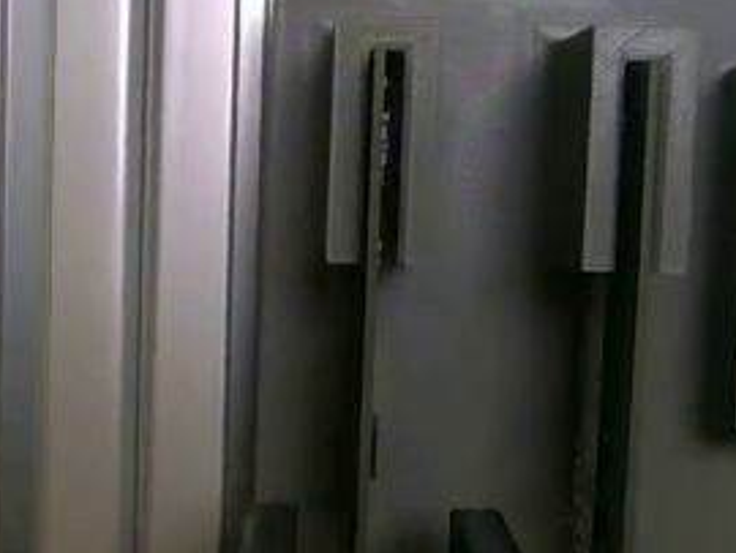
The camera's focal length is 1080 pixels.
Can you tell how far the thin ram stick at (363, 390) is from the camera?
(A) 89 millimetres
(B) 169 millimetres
B

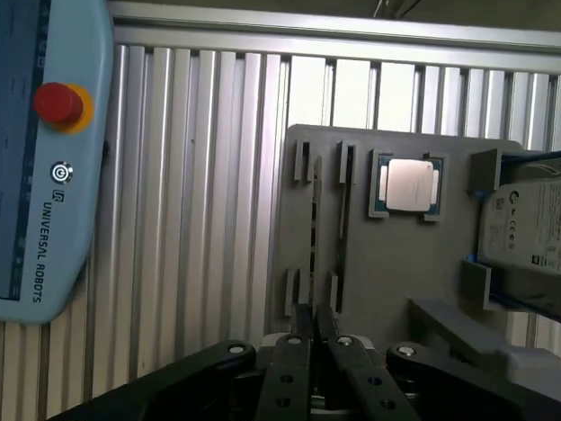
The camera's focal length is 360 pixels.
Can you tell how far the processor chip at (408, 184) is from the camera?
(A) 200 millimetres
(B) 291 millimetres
B

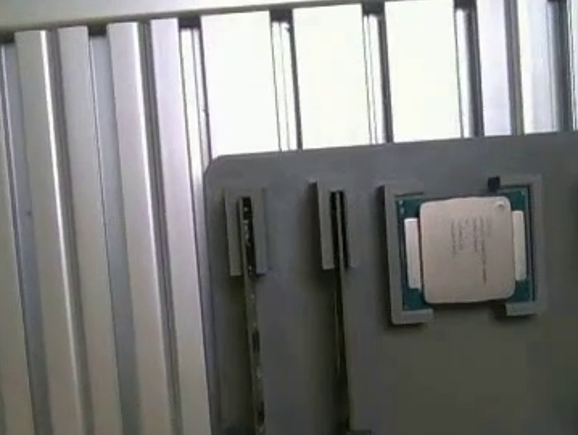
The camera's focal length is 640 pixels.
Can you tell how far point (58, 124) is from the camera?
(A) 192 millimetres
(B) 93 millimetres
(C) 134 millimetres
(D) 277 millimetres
D

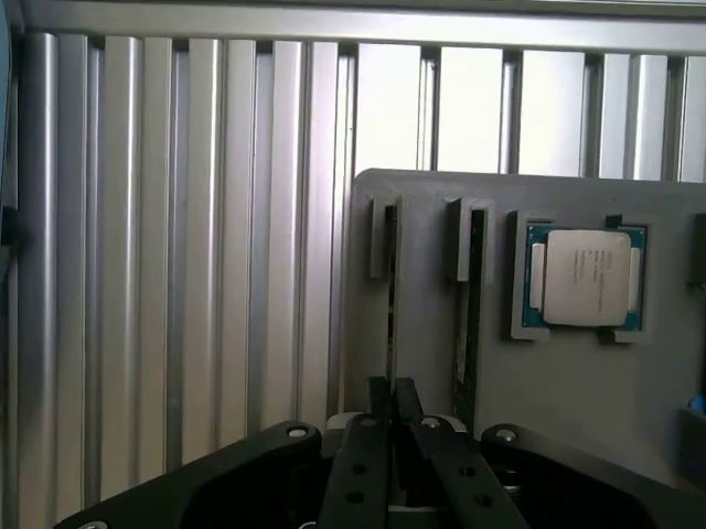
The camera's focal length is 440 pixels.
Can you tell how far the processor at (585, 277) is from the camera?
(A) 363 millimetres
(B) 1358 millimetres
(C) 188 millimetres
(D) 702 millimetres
C

